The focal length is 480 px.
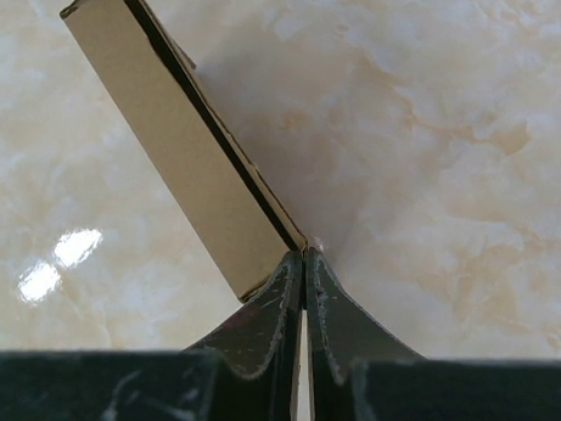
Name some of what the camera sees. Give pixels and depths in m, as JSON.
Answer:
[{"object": "paper box", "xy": [184, 146], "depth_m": 0.165}]

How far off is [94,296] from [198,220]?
12.0cm

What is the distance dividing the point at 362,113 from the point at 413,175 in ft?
0.139

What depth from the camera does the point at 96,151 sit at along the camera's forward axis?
267 mm

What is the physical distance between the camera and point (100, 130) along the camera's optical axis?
0.882 ft

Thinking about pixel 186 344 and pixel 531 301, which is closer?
pixel 531 301

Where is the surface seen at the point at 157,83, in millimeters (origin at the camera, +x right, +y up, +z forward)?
(-43, 45, 169)

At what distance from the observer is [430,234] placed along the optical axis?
0.230m

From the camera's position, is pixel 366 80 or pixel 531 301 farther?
pixel 366 80

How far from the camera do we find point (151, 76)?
0.170m

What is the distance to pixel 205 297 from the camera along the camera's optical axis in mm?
243

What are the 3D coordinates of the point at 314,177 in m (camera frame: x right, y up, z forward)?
(0.018, 0.017, 0.245)

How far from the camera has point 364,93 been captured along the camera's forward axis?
0.249 metres

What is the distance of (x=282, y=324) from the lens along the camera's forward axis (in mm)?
91

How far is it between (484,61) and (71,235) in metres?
0.237

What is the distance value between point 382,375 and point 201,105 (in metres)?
0.144

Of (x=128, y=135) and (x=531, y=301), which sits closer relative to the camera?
(x=531, y=301)

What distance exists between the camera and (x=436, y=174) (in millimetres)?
235
